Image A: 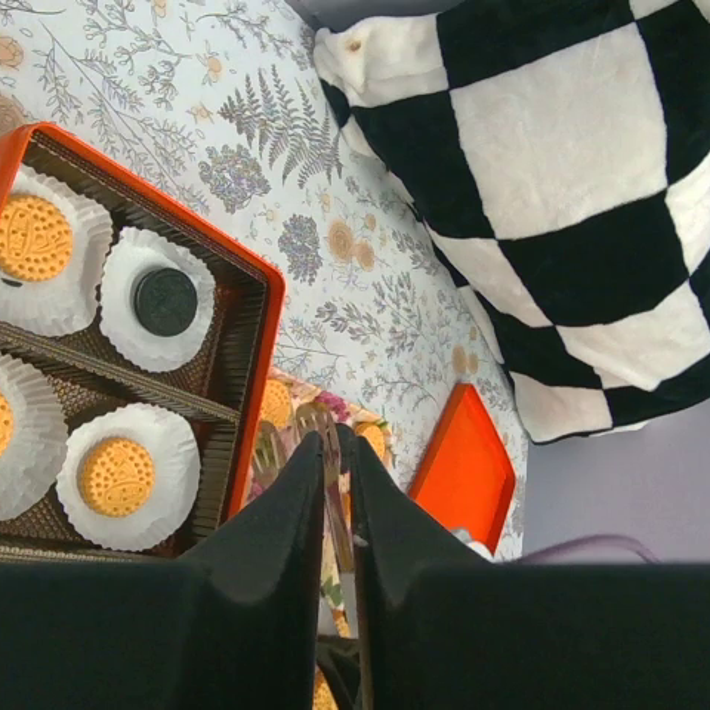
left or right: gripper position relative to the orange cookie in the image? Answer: right
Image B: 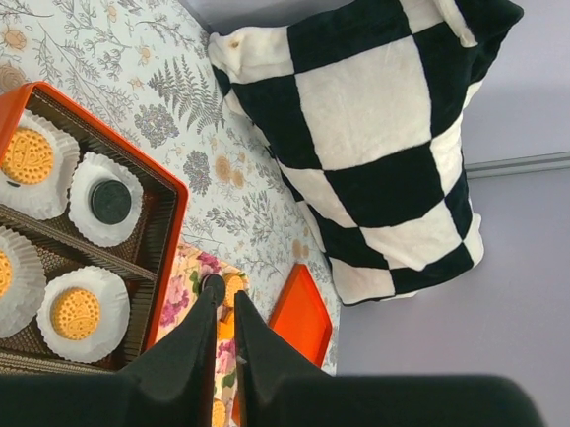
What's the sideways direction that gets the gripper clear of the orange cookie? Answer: right
